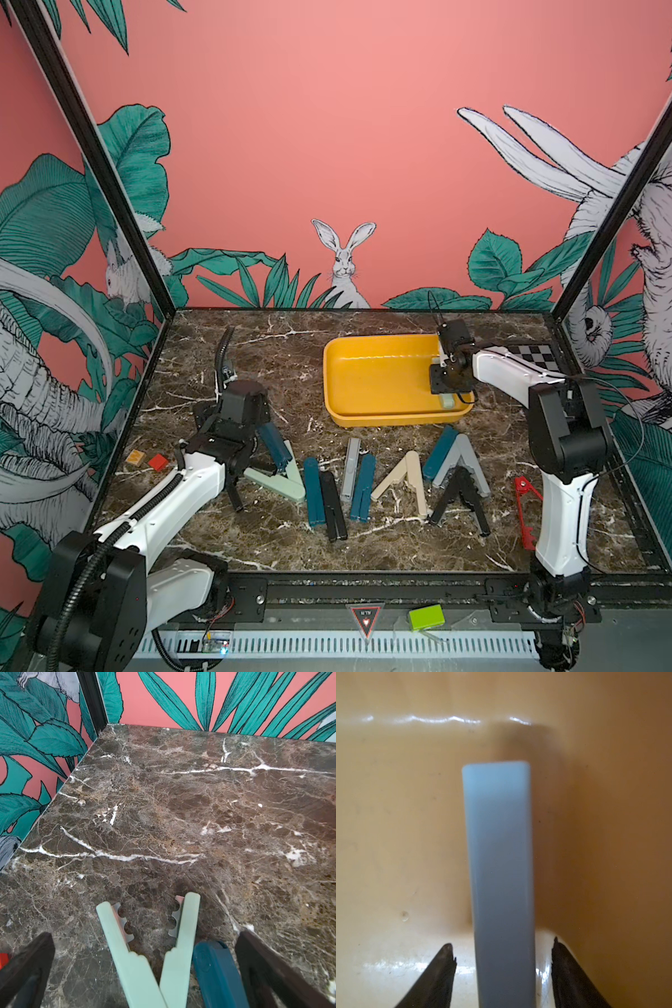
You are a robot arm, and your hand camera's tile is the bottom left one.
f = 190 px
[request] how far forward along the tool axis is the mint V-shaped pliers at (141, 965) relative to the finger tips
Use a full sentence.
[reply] The fingertips would draw level with the mint V-shaped pliers at (141, 965) after a forward move of 1.9 inches.
